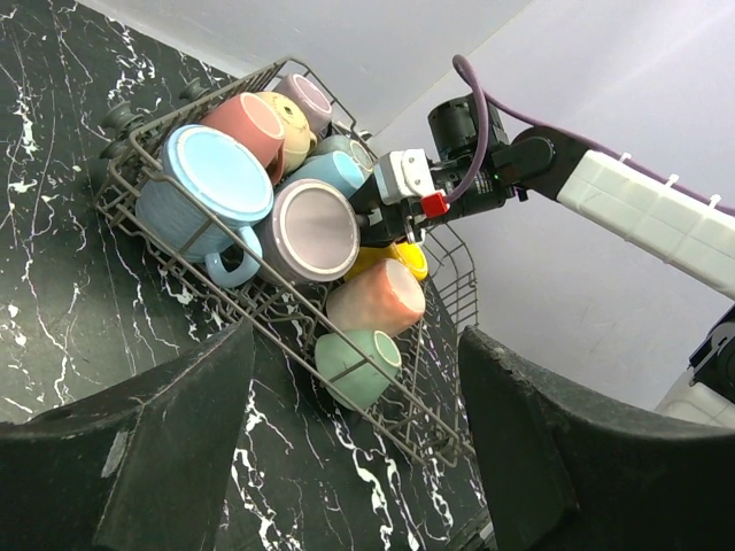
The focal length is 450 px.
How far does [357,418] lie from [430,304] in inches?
12.98

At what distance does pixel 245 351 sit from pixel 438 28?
845 millimetres

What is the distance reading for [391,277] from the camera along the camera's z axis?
1.641ft

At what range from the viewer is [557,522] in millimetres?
74

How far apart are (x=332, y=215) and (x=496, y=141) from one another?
18.1 cm

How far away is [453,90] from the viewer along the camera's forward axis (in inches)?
35.77

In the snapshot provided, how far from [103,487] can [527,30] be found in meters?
0.97

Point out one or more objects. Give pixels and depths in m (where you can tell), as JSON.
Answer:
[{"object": "mauve cup", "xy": [312, 230], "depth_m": 0.443}, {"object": "rack", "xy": [438, 426]}]

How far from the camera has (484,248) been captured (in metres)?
0.83

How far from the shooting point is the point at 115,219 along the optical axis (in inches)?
15.03

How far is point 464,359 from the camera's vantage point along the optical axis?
0.453 feet

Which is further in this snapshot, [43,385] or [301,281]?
[301,281]

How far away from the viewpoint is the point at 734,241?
35.8 cm

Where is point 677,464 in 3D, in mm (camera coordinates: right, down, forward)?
(33, 20, 47)

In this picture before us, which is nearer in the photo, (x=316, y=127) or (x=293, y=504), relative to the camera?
(x=293, y=504)

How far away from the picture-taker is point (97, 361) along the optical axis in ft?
1.07

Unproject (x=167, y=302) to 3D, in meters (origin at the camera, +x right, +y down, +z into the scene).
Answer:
(-0.170, 0.021, 0.396)

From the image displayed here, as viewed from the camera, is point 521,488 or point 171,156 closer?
point 521,488
